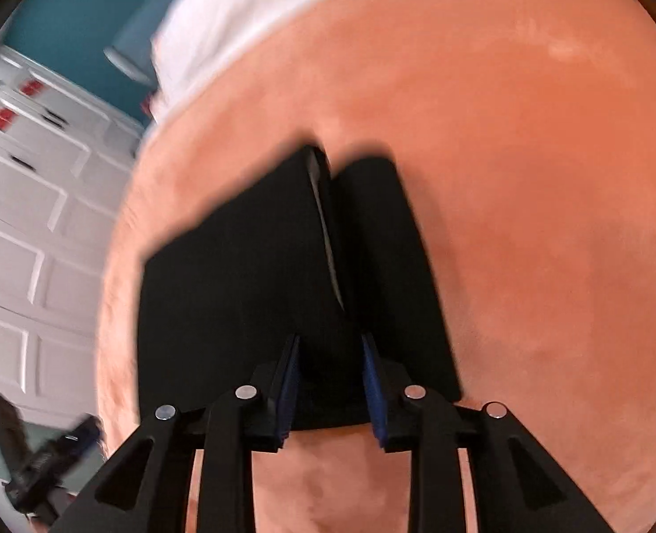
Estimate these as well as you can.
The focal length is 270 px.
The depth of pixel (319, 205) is 15.4 centimeters.
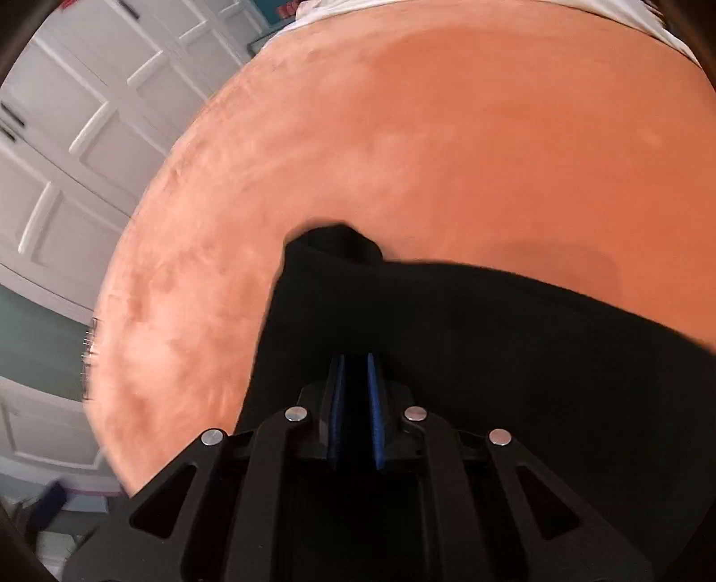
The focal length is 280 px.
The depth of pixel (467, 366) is 10.7 centimeters.
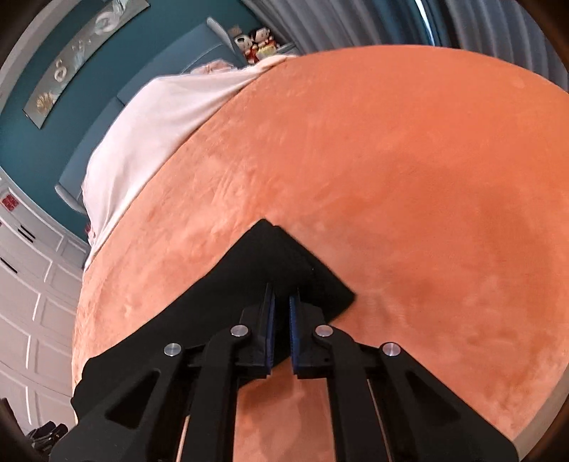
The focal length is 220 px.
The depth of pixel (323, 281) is 16.9 centimeters.
